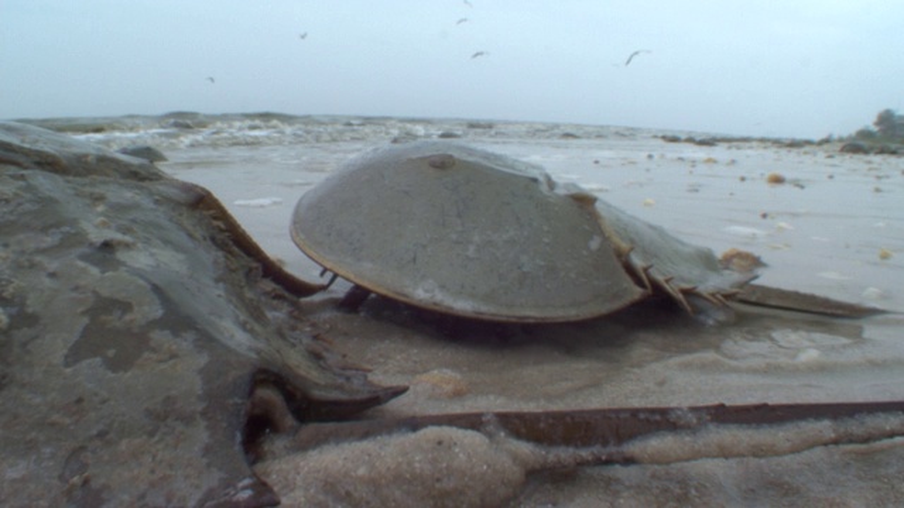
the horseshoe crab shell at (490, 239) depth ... 44.2 cm.
